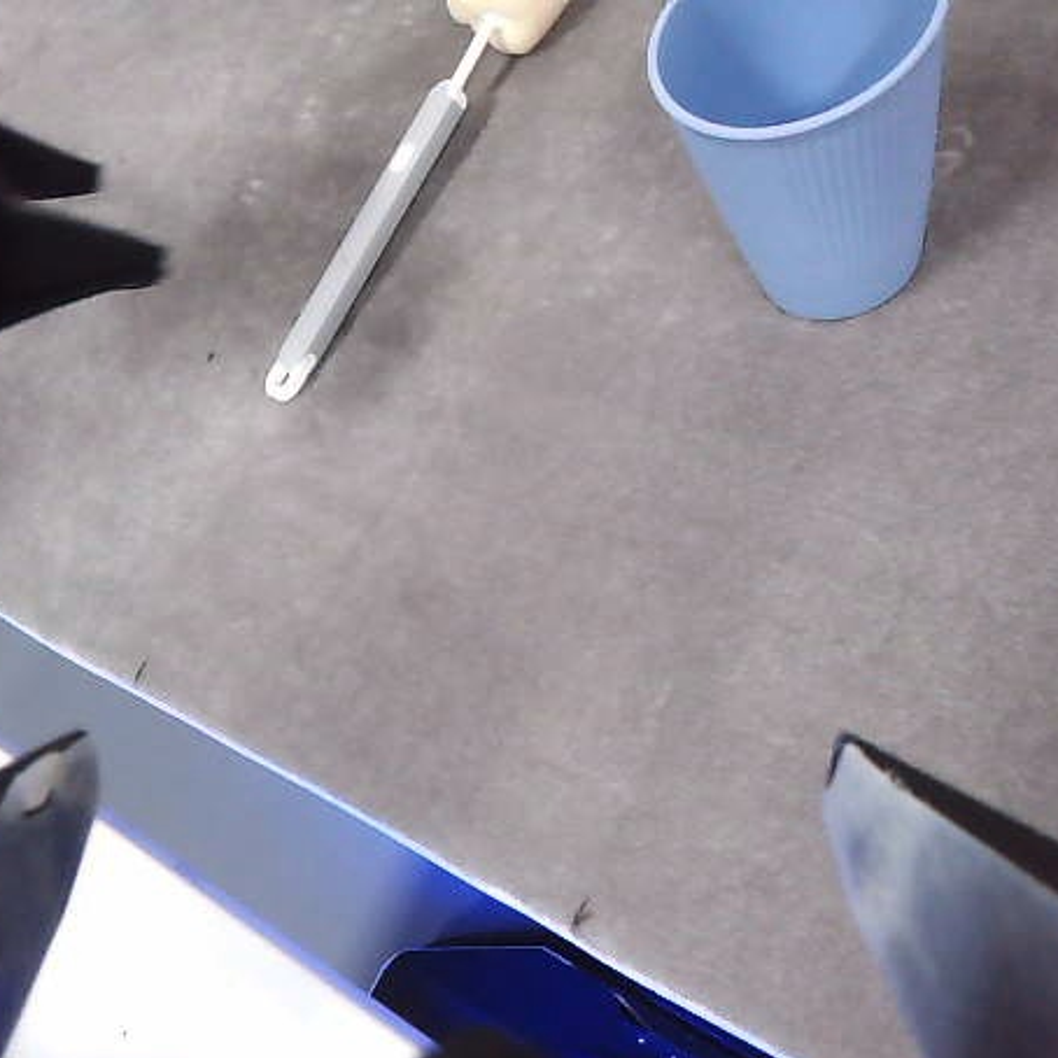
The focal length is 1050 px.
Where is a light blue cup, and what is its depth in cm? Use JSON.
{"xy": [805, 185], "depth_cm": 29.8}
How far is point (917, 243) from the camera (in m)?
0.349
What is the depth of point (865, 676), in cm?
31.9
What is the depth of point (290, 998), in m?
0.357
